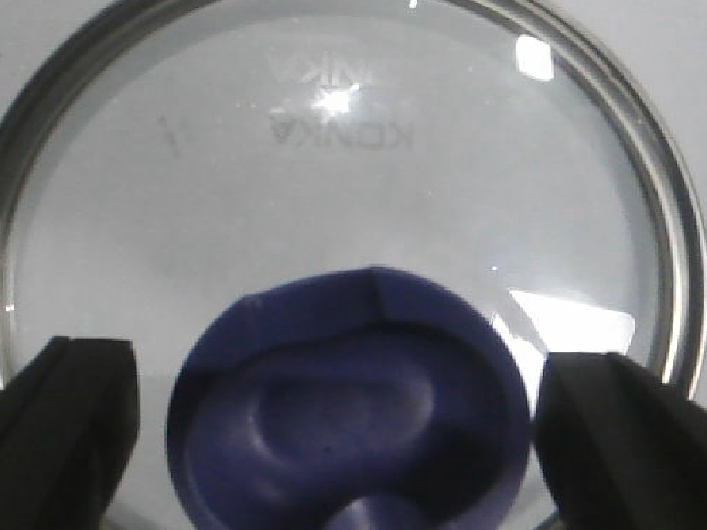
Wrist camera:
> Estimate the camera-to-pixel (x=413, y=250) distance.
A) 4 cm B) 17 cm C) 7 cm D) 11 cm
B
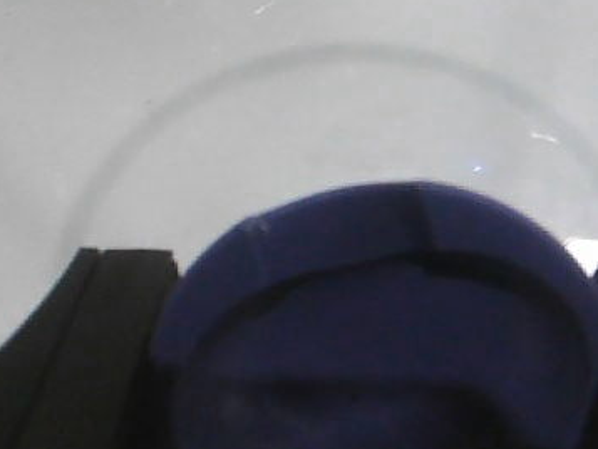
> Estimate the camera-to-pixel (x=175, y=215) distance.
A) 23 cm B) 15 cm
A
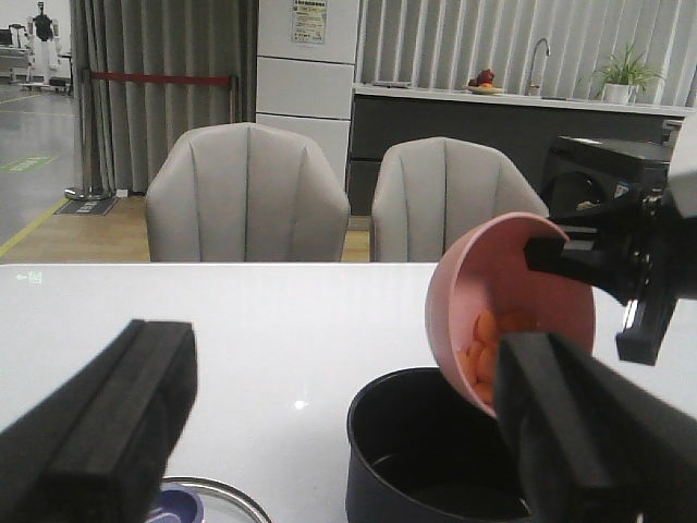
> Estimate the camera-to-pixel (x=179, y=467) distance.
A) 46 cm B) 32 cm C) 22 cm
A
